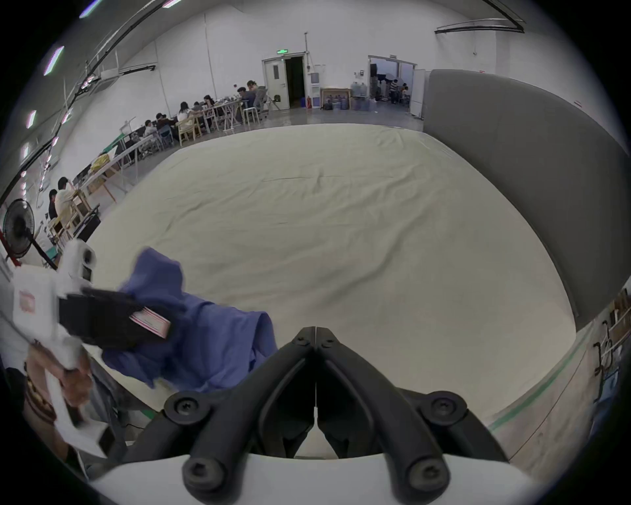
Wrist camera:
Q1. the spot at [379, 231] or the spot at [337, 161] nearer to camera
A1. spot at [379, 231]

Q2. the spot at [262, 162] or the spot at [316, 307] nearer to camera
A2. spot at [316, 307]

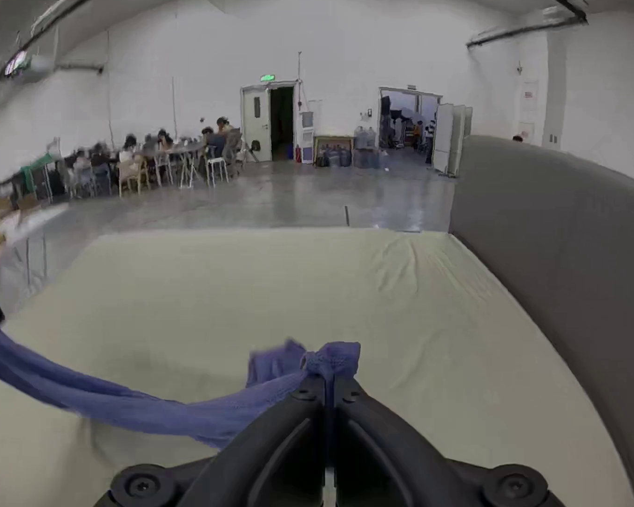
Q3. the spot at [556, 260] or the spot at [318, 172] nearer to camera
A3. spot at [556, 260]

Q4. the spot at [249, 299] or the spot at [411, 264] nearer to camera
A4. spot at [249, 299]

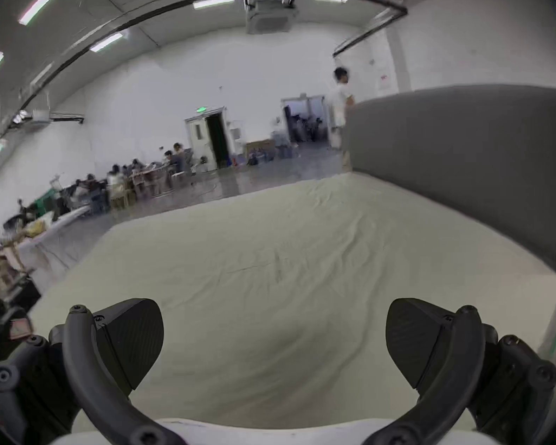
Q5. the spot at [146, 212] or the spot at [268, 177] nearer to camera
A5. spot at [146, 212]

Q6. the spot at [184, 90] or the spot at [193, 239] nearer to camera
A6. spot at [193, 239]

